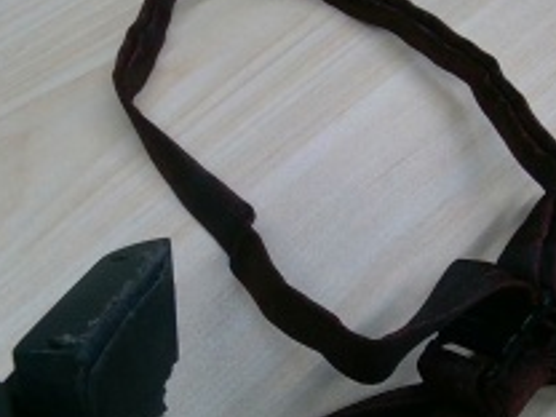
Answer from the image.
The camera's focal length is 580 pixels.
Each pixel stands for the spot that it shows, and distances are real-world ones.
How long would a straight line from the spot at pixel (300, 116) to the spot at pixel (506, 399) be? A rough figure will do.
Just about 10 centimetres.
How long would a straight line from the strap at (354, 1) to the spot at pixel (207, 4) be? A rough figure will do.
Just about 5 centimetres.
How long would a straight line from the spot at pixel (292, 255) to the spot at pixel (383, 110) be? A rough figure will do.
Just about 6 centimetres.
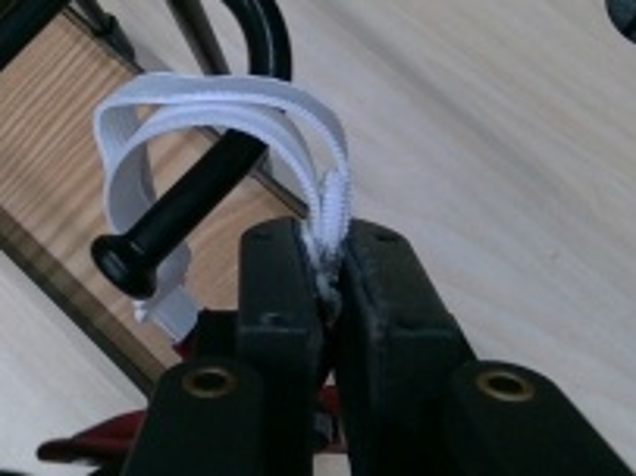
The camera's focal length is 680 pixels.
How long would a straight line from the peg rack at (101, 20) to the spot at pixel (20, 264) be? A rough figure will do.
Just about 12 centimetres.
How long would a straight line from the spot at pixel (471, 161) to the spot at pixel (396, 142) be? A rough figure will do.
Just about 3 centimetres.
How long would a straight line from the spot at pixel (556, 89) to the spot at pixel (148, 458) be? A rough figure will do.
Just about 30 centimetres.
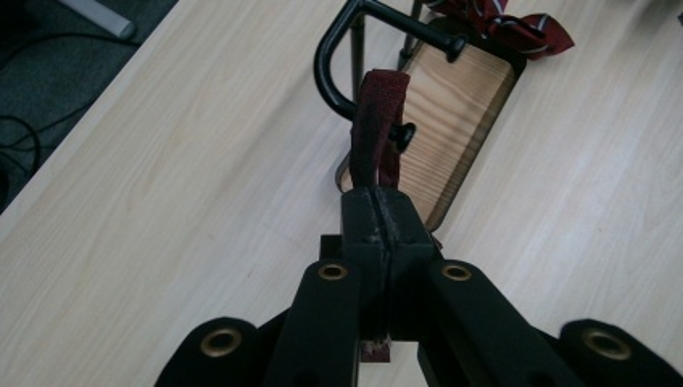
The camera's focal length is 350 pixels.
How long would a straight line from the peg knob at (403, 134) to the spot at pixel (137, 197) be? A rough figure will do.
Just about 32 centimetres.
How long would a straight line from the spot at pixel (562, 195) to the dark red strap at (376, 121) be? A rough figure will do.
Just about 27 centimetres.
How long would a straight line from the spot at pixel (434, 315) to the spot at pixel (281, 97) be? A rough figure will do.
Just about 33 centimetres.
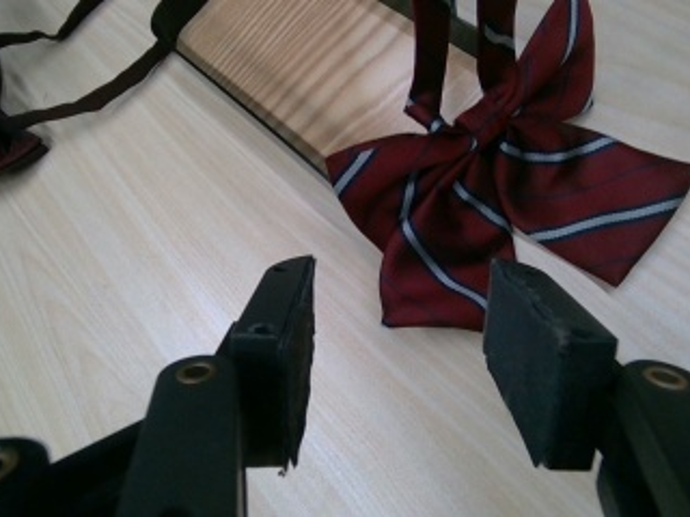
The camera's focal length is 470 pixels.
How long would a straight line from the spot at pixel (615, 266) to the spot at pixel (540, 110) be? A rough figure will do.
Just about 7 centimetres.
How long would a straight line from the spot at pixel (11, 59) to the spot at pixel (350, 276) be? A rough figure will do.
Just about 32 centimetres.
How long would a straight line from the spot at pixel (59, 451) to the spot at pixel (376, 494) be? A rough figure will do.
Just about 17 centimetres.
